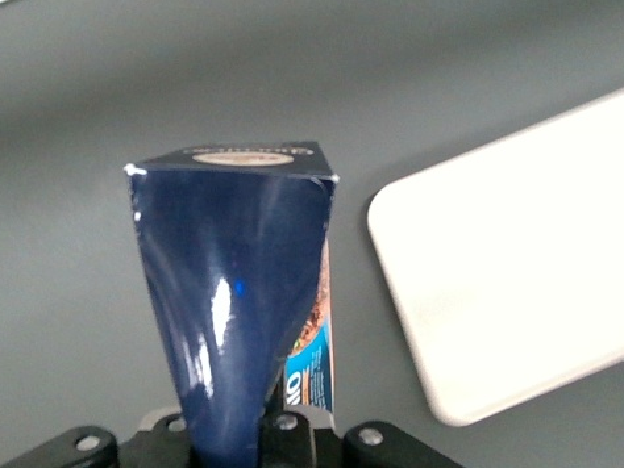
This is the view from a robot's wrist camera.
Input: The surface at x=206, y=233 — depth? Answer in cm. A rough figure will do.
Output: approximately 9 cm
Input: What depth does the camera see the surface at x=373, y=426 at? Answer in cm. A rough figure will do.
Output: approximately 11 cm
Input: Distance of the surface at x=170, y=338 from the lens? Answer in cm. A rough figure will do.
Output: approximately 10 cm
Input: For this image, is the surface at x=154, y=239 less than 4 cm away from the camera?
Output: no
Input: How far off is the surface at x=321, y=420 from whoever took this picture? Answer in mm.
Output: approximately 132 mm
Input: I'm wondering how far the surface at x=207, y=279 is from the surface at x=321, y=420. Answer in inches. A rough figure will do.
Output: approximately 2 in
